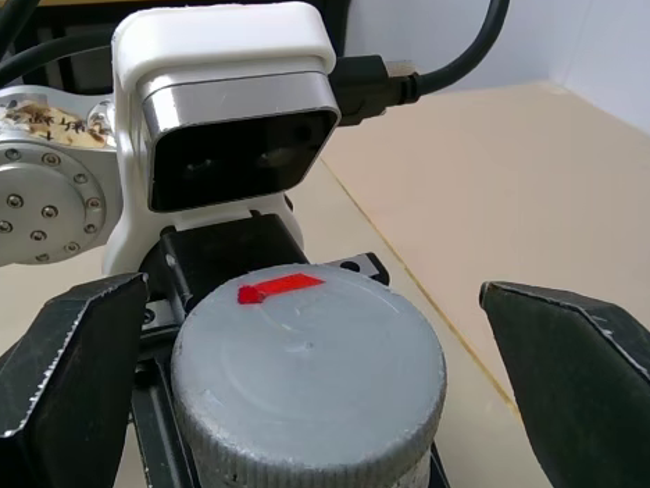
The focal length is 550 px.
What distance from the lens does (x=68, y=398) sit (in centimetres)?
6.3

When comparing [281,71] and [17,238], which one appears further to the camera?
[17,238]

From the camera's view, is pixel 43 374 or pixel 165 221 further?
pixel 165 221

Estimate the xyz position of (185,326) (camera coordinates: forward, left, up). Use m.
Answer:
(0.102, 0.027, -0.016)

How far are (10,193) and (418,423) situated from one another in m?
0.159

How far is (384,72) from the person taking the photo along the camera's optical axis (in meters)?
0.143

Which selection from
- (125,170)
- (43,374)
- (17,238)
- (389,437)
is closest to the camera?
(43,374)

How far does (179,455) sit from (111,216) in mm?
108

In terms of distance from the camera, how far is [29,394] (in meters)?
0.058

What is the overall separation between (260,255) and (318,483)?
2.77 inches

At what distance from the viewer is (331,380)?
0.304ft

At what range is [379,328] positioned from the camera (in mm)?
103

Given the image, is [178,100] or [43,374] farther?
[178,100]

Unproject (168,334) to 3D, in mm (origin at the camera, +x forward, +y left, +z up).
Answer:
(133, 39, -22)

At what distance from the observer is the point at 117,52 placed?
108 millimetres

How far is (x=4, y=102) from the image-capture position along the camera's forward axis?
0.617ft

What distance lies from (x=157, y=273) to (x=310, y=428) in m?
0.082

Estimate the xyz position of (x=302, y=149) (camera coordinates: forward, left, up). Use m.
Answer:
(0.127, 0.005, 0.022)

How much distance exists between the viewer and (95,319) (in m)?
0.073

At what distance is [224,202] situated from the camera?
140 millimetres

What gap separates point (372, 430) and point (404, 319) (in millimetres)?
25

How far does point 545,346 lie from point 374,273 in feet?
0.258

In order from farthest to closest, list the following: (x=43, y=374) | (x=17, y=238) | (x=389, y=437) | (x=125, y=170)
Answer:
(x=17, y=238)
(x=125, y=170)
(x=389, y=437)
(x=43, y=374)
